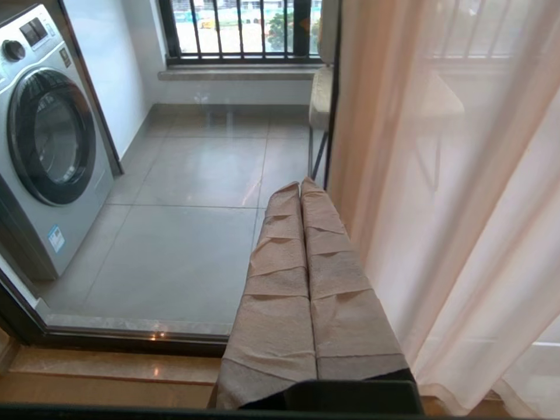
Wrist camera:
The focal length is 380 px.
Question: Guess how far point (28, 392) is from the lens. Tell me briefly.
Answer: Looks like 104.1 cm.

Question: Say the depth of point (82, 267). Tell me briefly.
Answer: Somewhere near 135.4 cm.

Question: How far would I have to move to get from point (95, 394) to point (28, 392) in a straight line? Tell me briefly.
Answer: The distance is about 19.9 cm.

Question: How far is point (95, 394) from where the picture was taken? Tell me briefly.
Answer: It's roughly 103.6 cm from the lens.

Question: I want to know how far point (76, 287) is from the camera. Tell me briefly.
Answer: Approximately 129.8 cm.

